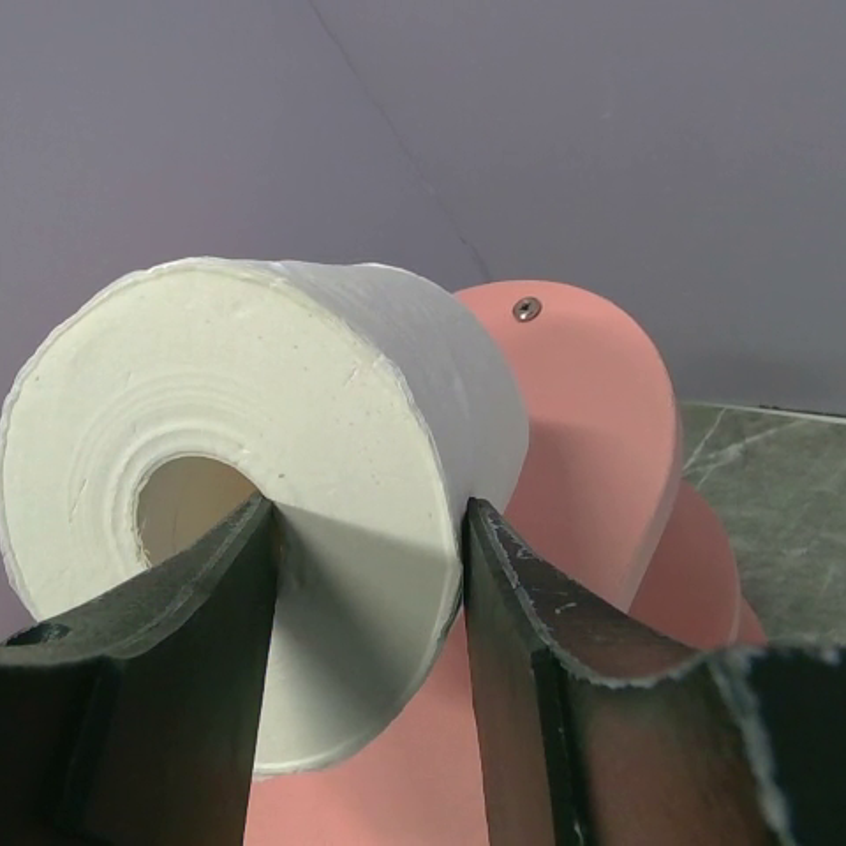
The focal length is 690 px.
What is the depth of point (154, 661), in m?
0.067
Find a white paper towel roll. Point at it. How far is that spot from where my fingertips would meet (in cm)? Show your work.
Where the fingertips would meet: at (375, 509), depth ≈ 14.9 cm
White paper towel roll: at (348, 388), depth ≈ 12.3 cm
Ahead = object depth - fingertip depth = 12.3 - 14.9 = -2.6 cm
Right of the fingertips ≈ -0.4 cm
Down from the fingertips ≈ -2.5 cm
Straight-line distance = √(ahead² + right² + down²) = √((-2.6)² + (-0.4)² + (-2.5)²) = 3.6 cm
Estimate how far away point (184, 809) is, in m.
0.078
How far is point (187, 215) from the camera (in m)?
0.368
